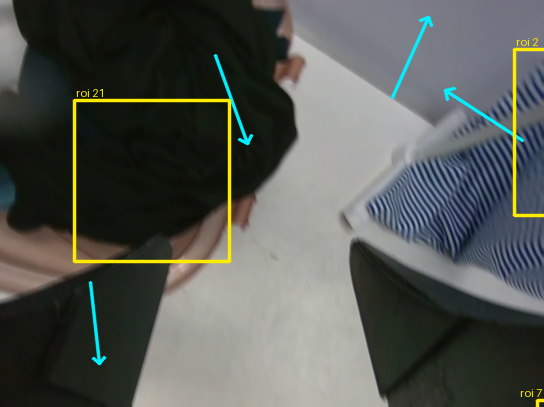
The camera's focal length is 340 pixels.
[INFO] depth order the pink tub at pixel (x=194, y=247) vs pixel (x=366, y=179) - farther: Pixel (x=366, y=179)
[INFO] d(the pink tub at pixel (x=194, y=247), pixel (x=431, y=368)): 26.1 cm
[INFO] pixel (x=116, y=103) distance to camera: 25.8 cm
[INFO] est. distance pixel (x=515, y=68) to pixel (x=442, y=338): 62.4 cm
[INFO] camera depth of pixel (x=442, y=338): 6.9 cm
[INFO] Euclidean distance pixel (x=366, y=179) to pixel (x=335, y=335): 24.6 cm
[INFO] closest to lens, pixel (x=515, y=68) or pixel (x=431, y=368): Pixel (x=431, y=368)
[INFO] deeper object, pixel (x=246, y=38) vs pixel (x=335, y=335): Pixel (x=335, y=335)
